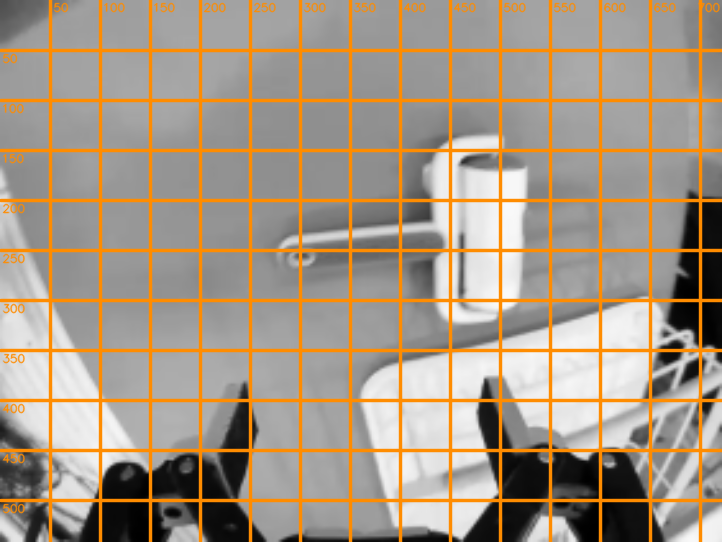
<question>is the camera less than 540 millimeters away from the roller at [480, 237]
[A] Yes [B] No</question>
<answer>A</answer>
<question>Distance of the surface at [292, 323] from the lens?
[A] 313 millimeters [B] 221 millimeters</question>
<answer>A</answer>
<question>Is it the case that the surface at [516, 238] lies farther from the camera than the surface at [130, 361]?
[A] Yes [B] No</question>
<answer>B</answer>
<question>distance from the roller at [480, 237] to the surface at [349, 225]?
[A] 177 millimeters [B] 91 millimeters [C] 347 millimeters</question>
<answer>B</answer>
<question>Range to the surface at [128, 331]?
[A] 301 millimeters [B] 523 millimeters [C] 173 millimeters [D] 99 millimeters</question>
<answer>A</answer>
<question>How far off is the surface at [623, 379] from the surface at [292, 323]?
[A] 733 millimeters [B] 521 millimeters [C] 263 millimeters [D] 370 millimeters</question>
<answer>D</answer>
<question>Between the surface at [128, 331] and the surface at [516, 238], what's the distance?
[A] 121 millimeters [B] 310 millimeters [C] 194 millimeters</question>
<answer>B</answer>
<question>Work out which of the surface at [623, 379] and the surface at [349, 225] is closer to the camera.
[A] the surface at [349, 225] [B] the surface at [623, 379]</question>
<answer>A</answer>
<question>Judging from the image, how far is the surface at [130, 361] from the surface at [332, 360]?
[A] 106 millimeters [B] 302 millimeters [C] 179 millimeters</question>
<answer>C</answer>
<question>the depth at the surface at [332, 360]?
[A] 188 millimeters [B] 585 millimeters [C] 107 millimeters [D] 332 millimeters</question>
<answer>D</answer>
